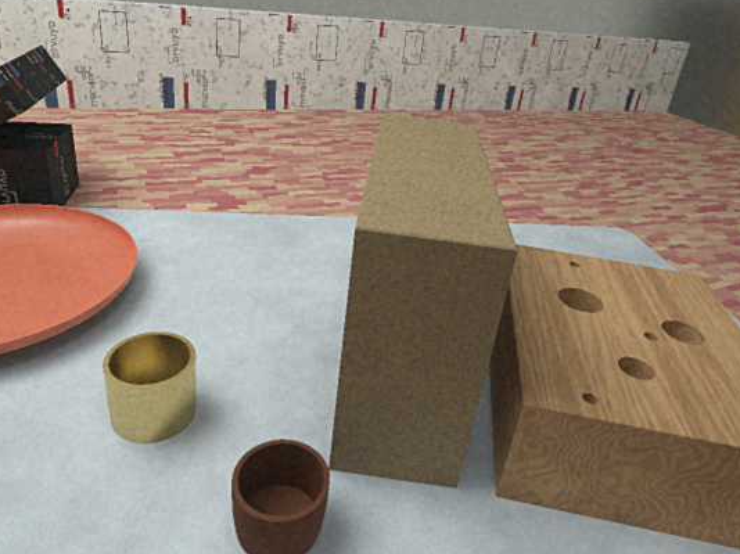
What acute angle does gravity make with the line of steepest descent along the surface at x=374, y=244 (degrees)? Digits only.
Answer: 0
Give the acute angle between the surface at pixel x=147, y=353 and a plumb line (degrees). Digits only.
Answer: 0
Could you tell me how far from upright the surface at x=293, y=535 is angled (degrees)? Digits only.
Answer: 2
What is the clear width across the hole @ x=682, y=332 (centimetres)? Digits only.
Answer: 2.3
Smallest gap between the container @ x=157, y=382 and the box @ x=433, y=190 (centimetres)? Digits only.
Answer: 7.7
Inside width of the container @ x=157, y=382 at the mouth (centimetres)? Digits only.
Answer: 4.0
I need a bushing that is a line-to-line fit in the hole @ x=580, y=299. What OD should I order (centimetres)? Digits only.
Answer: 2.7
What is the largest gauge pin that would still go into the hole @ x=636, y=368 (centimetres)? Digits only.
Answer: 1.8
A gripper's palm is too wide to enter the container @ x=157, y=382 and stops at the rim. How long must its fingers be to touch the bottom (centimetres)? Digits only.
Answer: 3.4
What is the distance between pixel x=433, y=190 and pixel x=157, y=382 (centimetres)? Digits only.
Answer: 16.4
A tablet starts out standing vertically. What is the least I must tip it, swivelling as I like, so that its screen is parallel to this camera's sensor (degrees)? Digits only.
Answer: 31
